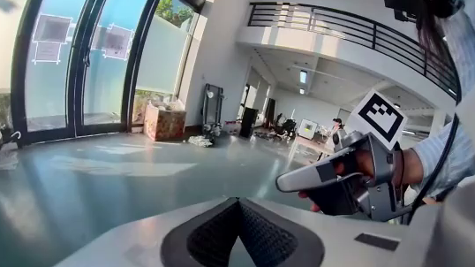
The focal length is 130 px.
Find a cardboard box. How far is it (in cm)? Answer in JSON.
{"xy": [164, 121], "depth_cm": 197.7}
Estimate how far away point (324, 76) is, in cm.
380.9
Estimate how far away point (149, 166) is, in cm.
131.2
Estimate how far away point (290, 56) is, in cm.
350.1
